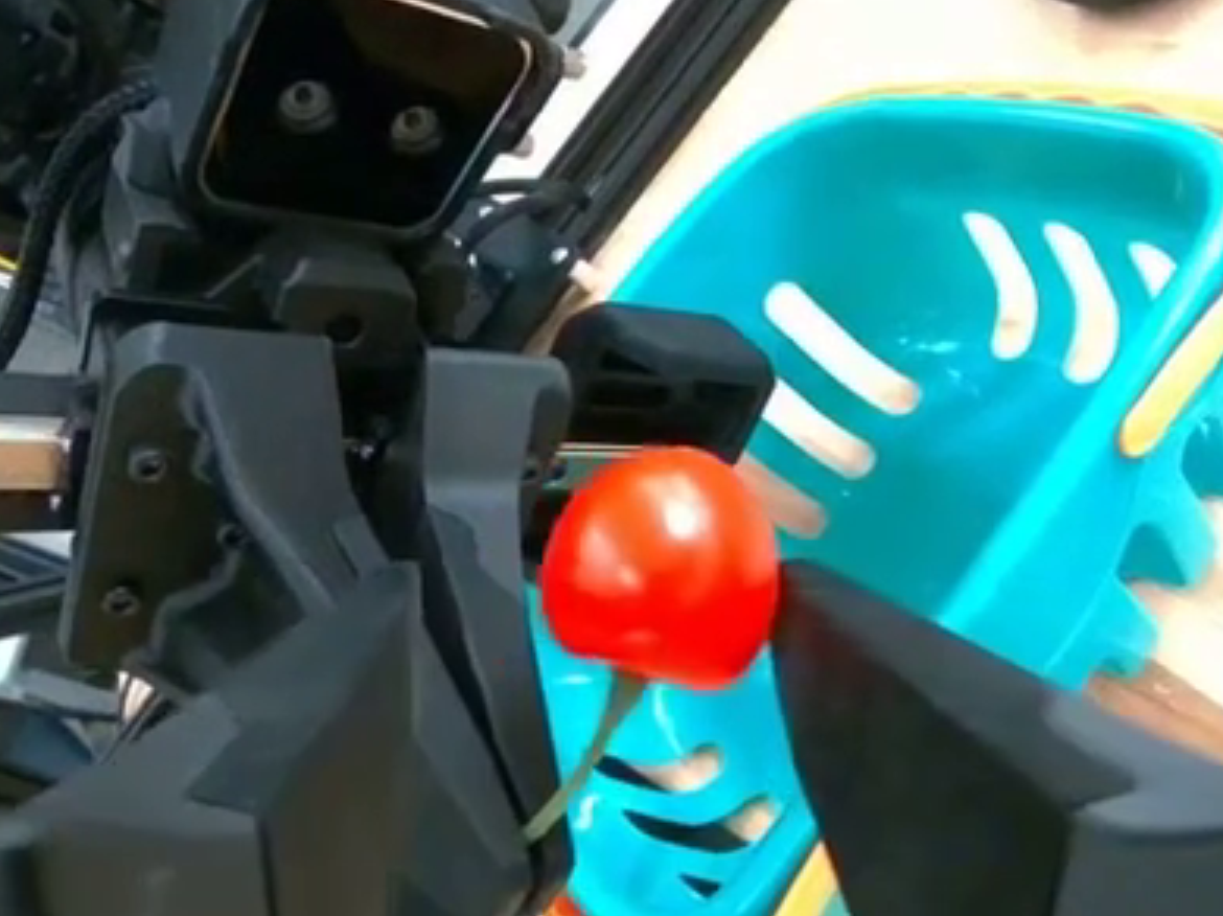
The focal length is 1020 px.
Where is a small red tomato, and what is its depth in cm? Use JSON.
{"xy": [663, 541], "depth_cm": 9.9}
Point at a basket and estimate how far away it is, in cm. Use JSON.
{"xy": [998, 268], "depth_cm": 31.2}
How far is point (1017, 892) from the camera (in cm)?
6.3
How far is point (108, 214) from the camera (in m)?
0.144
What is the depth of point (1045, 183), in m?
0.266
